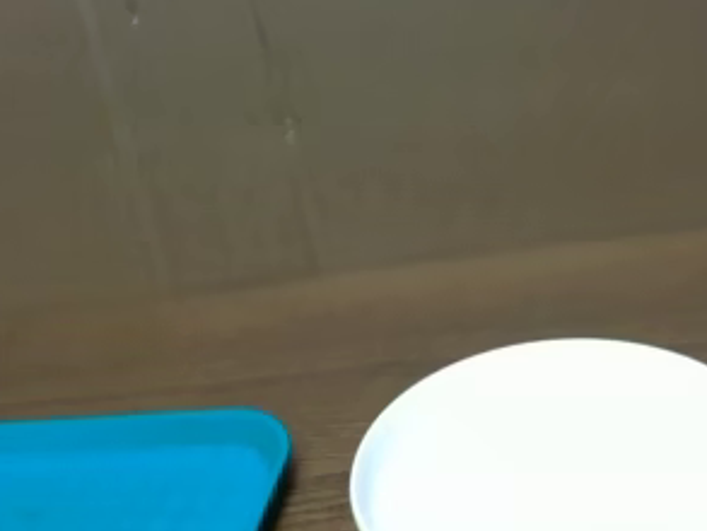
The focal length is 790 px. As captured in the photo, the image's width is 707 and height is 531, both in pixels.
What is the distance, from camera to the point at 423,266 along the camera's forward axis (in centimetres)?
61.9

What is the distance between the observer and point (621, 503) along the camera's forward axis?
1.105 feet

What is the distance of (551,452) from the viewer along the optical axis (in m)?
0.37

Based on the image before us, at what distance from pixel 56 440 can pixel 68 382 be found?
0.09 meters

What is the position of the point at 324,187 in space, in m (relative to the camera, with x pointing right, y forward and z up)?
(-0.023, 0.629, 0.062)

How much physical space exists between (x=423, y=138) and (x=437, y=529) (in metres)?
0.33

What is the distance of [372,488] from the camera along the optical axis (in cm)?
36.2

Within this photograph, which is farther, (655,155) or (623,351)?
(655,155)

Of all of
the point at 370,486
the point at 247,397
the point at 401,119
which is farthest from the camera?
the point at 401,119

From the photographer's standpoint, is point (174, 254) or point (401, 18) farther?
point (174, 254)

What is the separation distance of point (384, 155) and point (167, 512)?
0.32m

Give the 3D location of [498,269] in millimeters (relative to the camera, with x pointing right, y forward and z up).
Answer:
(108, 586, -3)

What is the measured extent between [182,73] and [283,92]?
0.08m

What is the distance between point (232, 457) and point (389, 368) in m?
0.11

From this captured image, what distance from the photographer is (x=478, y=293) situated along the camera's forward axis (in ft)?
1.82

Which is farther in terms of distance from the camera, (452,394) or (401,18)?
(401,18)

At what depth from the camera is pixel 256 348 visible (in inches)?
21.73

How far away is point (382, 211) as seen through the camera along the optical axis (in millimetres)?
629

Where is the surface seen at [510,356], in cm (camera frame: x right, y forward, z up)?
(8.5, 42.2, -4.9)

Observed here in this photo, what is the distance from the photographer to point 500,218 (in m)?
0.61

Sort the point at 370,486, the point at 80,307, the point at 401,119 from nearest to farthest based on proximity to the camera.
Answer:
the point at 370,486, the point at 401,119, the point at 80,307

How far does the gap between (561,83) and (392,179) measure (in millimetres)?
144

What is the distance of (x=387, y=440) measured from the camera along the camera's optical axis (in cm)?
38.9
